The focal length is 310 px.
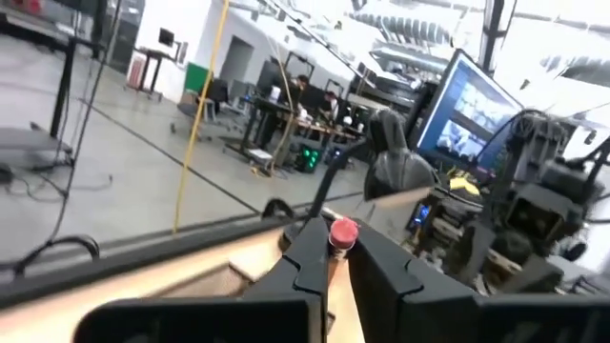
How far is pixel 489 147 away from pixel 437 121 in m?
0.42

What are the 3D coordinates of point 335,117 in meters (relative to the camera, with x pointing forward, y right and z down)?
(5.256, 0.467, -0.970)

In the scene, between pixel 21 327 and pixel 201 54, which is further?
pixel 201 54

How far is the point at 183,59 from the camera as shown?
5.28m

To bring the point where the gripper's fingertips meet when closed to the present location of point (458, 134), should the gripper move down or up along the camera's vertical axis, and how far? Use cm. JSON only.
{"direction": "up", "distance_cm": 19.6}

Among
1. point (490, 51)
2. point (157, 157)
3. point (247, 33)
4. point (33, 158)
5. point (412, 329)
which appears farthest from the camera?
point (247, 33)

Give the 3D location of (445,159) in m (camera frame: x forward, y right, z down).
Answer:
(1.381, 0.620, -0.068)

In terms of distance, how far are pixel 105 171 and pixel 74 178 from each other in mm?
302

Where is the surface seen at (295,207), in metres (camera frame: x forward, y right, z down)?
(3.569, -0.134, 0.375)

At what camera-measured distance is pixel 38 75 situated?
143.36 inches

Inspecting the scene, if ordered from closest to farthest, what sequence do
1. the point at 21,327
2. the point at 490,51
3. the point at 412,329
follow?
1. the point at 412,329
2. the point at 21,327
3. the point at 490,51

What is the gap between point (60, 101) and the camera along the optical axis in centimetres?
238.1

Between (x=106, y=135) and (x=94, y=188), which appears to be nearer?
(x=94, y=188)

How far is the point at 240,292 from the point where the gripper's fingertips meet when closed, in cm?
21.1

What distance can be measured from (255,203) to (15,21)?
223.8cm

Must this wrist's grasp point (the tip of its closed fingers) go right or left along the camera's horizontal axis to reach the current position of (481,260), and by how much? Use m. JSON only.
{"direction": "right", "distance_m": 0.173}

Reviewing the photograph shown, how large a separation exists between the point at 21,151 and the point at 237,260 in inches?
110.88

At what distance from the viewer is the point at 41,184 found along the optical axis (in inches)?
82.22

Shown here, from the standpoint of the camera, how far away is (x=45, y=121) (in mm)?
2989

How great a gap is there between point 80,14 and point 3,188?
126.9cm

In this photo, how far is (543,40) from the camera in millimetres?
3759

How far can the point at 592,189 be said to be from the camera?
1.153 feet

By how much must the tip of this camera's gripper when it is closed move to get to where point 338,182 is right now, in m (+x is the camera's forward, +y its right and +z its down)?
(5.200, 0.527, 0.114)

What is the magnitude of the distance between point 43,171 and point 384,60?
4.88m

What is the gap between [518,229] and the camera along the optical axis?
0.35m

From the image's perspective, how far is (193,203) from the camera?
8.897 feet
